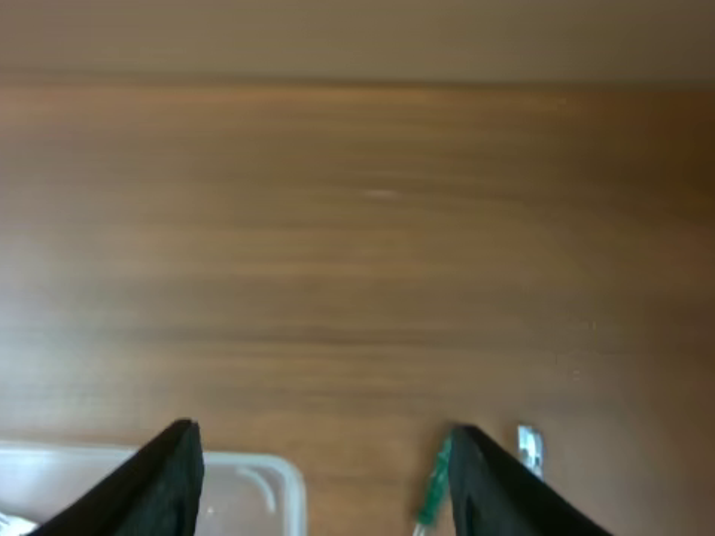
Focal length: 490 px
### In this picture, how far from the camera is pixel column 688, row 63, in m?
~0.431 m

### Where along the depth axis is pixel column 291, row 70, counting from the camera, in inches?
~16.6 in

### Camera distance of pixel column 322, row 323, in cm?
~37.3 cm

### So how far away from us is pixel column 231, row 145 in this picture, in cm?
~40.7 cm

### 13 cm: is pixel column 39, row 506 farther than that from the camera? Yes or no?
Yes

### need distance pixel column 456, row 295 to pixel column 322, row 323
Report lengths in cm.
~10.9 cm

